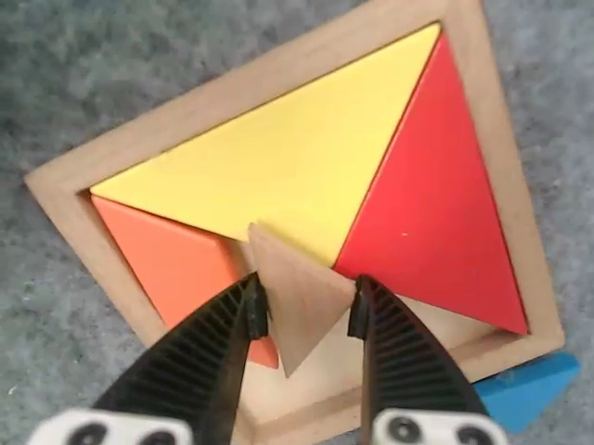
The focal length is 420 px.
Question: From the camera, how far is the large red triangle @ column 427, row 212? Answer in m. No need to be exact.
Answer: 0.12 meters

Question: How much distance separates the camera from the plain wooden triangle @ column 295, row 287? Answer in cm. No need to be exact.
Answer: 11 centimeters

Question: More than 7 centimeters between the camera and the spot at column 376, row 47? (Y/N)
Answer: Y

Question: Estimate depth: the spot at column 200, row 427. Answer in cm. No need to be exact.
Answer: 7 centimeters

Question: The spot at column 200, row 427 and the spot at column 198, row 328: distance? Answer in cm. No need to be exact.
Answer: 3 centimeters

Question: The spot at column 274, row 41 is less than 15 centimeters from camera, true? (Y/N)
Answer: Y

